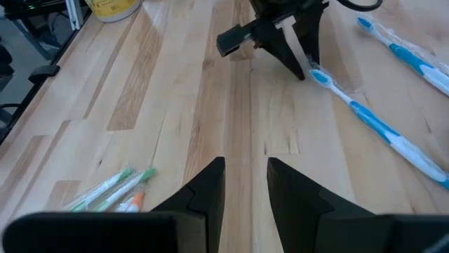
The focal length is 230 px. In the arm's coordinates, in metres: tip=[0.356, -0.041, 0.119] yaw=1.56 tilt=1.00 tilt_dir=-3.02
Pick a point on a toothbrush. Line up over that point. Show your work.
Toothbrush: at (401, 145)
Spot straight below the gripper: (263, 227)
Offset right in the image ≈ 0.139 m
Offset up in the image ≈ 0.067 m
Image right, in the arm's axes = (cos(yaw), sin(yaw)) = (cos(1.56), sin(1.56)) = (0.011, 1.000)
Image up, in the arm's axes = (-sin(yaw), cos(yaw)) = (-1.000, 0.011)
Move = offset right × image right + offset up × image up = 0.139 × (0.011, 1.000) + 0.067 × (-1.000, 0.011) = (-0.065, 0.140) m
Target = tip + move = (0.356, -0.041) + (-0.065, 0.140) = (0.291, 0.099) m
Length of the move = √((-0.065)² + 0.140²) = 0.154 m
Lined up to begin with (within 0.02 m)? 0.154 ≥ 0.02, so no
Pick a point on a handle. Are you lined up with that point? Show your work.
Handle: at (362, 112)
Spot straight below the gripper: (263, 227)
Offset right in the image ≈ 0.120 m
Offset up in the image ≈ 0.113 m
Image right, in the arm's axes = (cos(yaw), sin(yaw)) = (cos(1.56), sin(1.56)) = (0.011, 1.000)
Image up, in the arm's axes = (-sin(yaw), cos(yaw)) = (-1.000, 0.011)
Move = offset right × image right + offset up × image up = 0.120 × (0.011, 1.000) + 0.113 × (-1.000, 0.011) = (-0.112, 0.121) m
Target = tip + move = (0.356, -0.041) + (-0.112, 0.121) = (0.244, 0.080) m
Length of the move = √((-0.112)² + 0.121²) = 0.165 m
Lined up (within 0.02 m)? 0.165 ≥ 0.02, so no
